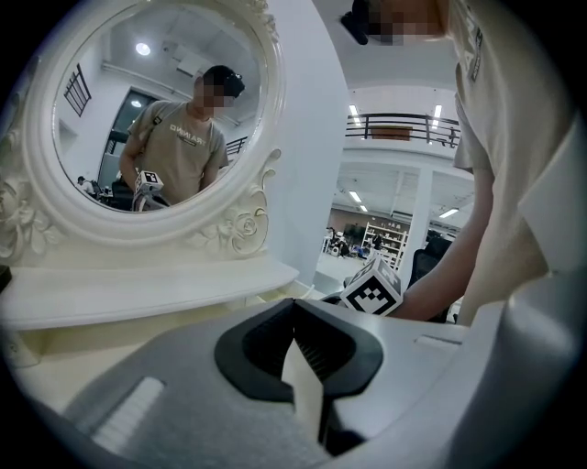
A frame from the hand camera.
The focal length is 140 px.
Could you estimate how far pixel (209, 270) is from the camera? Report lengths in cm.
27.5cm
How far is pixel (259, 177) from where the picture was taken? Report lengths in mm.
351mm
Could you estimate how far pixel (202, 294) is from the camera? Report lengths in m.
0.192m
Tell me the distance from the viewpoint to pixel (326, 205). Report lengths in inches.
33.0in
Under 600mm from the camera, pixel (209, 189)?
Yes
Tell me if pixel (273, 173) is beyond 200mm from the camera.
Yes
